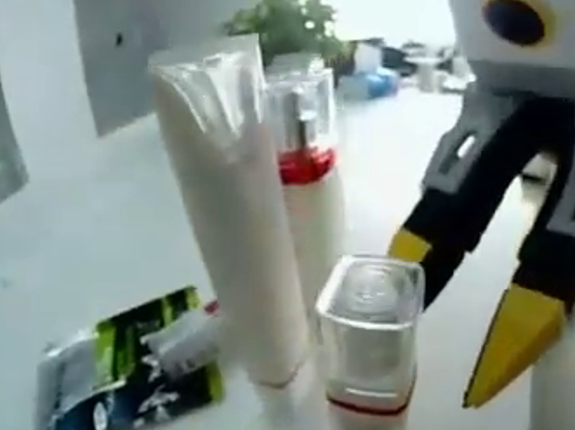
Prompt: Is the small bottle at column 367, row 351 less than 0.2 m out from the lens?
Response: yes

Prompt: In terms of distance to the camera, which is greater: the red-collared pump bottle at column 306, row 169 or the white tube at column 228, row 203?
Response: the red-collared pump bottle

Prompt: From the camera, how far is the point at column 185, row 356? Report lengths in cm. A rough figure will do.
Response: about 21 cm

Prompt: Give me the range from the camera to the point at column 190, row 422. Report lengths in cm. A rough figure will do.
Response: about 19 cm

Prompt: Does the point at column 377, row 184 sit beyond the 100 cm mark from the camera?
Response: no

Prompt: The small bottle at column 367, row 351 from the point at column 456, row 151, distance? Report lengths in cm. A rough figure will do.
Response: about 10 cm

